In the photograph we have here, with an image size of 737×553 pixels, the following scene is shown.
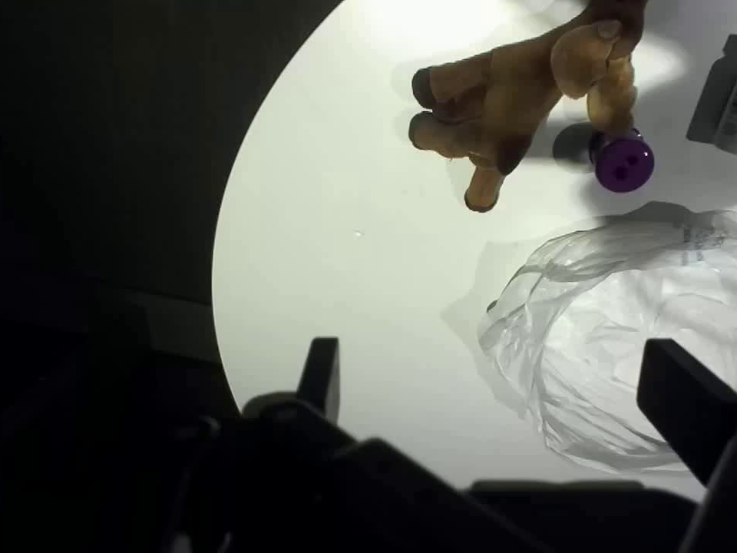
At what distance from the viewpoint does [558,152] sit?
0.51 m

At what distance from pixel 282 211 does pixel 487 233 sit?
220 mm

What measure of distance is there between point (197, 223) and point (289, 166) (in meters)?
1.05

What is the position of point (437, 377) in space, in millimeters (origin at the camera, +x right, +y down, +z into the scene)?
(82, 121, 671)

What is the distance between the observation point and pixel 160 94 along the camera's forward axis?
1.41 m

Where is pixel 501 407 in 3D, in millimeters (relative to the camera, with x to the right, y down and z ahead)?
(160, 157, 670)

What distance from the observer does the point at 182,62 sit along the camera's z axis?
136.0cm

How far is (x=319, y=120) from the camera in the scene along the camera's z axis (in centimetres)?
55.6

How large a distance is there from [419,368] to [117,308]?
4.589 feet

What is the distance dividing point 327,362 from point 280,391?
62.5 cm

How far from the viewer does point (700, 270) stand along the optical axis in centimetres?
52.3

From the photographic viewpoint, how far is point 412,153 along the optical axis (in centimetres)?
54.8

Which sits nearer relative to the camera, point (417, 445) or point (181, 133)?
point (417, 445)

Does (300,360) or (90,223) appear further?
(90,223)

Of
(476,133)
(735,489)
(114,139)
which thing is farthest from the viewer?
(114,139)

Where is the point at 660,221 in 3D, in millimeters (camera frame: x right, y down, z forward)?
(273, -51, 519)

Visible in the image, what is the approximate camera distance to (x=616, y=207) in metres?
0.52

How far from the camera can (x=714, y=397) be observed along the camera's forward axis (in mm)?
123

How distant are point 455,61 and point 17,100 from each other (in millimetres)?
1459

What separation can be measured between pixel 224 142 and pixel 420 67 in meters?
1.01

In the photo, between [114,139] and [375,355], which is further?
[114,139]

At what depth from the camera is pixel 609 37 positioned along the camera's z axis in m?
0.40

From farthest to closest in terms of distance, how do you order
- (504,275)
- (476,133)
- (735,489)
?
(504,275), (476,133), (735,489)
